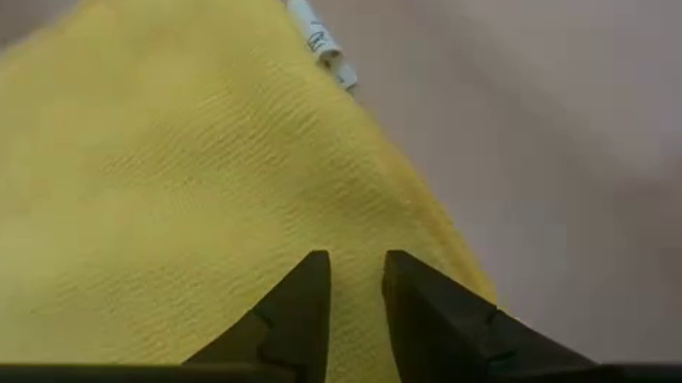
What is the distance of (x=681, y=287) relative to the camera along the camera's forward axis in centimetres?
10.3

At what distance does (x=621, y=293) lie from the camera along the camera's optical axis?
0.104 m

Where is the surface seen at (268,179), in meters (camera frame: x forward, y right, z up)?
(0.114, -0.018, 0.003)

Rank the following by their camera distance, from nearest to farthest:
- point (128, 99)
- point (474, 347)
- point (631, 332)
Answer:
point (474, 347)
point (631, 332)
point (128, 99)

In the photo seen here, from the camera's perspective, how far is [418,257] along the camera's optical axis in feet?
0.345

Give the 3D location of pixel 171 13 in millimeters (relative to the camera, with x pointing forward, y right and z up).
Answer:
(132, -49, 51)

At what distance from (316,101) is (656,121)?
8.0 cm

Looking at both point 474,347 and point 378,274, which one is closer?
point 474,347

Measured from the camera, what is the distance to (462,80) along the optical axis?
0.124 m

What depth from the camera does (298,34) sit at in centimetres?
12.4

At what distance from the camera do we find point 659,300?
10.3cm

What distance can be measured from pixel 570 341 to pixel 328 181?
0.062 meters

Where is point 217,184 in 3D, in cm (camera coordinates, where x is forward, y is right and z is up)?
(11.7, -3.1, 0.2)

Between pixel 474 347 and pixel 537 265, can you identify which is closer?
pixel 474 347

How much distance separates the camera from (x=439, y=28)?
0.428 ft

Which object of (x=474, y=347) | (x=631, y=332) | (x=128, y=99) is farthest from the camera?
(x=128, y=99)

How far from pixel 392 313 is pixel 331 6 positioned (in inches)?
3.54

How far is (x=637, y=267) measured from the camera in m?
0.105

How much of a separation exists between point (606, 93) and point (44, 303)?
0.150 m

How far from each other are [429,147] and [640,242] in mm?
50

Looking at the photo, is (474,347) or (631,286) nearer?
(474,347)

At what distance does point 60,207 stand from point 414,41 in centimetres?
10.6

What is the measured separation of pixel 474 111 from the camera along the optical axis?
0.121 m
